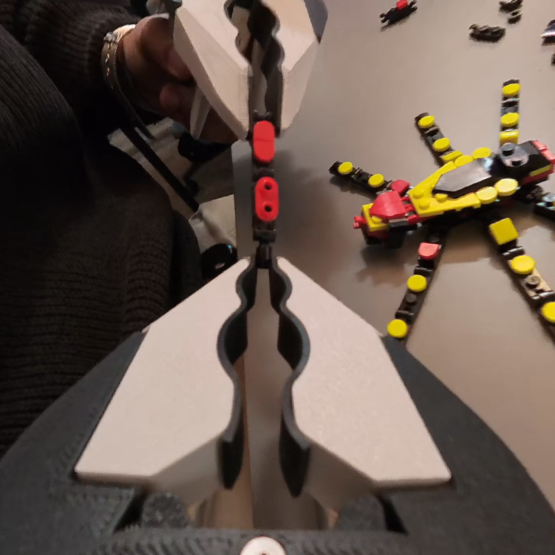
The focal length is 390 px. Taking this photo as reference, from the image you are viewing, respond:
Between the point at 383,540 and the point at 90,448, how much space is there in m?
0.049

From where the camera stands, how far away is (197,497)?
0.227 ft

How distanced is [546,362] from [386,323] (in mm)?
62

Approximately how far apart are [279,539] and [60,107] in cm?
29.5

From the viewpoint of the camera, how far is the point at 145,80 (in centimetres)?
26.4

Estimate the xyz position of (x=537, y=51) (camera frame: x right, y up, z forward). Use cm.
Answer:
(15.2, 13.1, 24.0)

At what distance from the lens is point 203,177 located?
1.547 meters

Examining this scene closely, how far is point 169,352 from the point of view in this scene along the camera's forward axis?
0.087 metres

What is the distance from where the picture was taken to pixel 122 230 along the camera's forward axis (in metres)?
0.275

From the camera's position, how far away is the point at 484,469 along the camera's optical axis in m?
0.065

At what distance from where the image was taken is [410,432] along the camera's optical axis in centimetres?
7.1

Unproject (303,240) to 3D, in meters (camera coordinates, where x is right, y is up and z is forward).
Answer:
(0.015, 0.021, 0.236)

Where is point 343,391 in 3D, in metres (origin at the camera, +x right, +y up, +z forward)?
(0.013, -0.024, 0.079)

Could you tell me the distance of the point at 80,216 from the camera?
0.270m

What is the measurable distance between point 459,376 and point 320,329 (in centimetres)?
9.2

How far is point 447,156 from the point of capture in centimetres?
21.0
